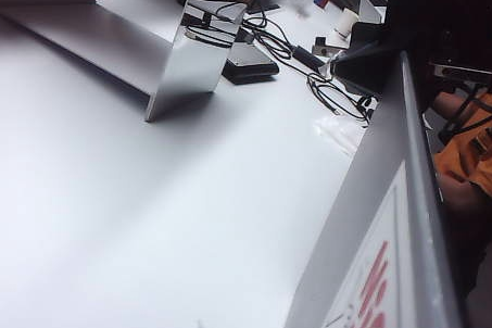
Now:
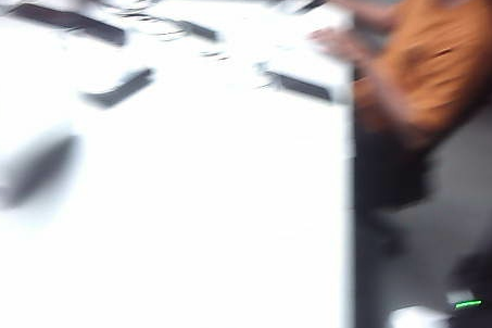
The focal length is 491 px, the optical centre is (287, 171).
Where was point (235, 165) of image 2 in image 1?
[346, 166]
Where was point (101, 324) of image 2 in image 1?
[247, 252]
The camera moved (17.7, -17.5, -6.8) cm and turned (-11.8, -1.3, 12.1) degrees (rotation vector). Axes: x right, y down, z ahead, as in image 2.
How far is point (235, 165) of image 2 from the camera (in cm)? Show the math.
Match in image 1: (346, 166)
Lens distortion: small
With the camera's turn undone = (346, 166) rotated by (11.8, 1.3, -12.1) degrees = (346, 50)
Disparity in y = 50 - 165 = -115 px
Pixels from centre = 50 - 171 = -121 px
Depth = (focal length · move down - pixels from centre · move ahead) / disparity = (491 · (-17.5) - (-121) · (-6.8)) / (-115) = (-8592.5 - 822.8) / (-115) = -9415.3 / (-115) = 81.9 cm
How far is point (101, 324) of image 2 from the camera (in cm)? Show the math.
Match in image 1: (247, 252)
Lens distortion: small
With the camera's turn undone = (247, 252) rotated by (11.8, 1.3, -12.1) degrees = (266, 156)
Disparity in y = 156 - 324 = -168 px
Pixels from centre = 156 - 171 = -15 px
Depth = (focal length · move down - pixels from centre · move ahead) / disparity = (491 · (-17.5) - (-15) · (-6.8)) / (-168) = (-8592.5 - 102) / (-168) = -8694.5 / (-168) = 51.8 cm
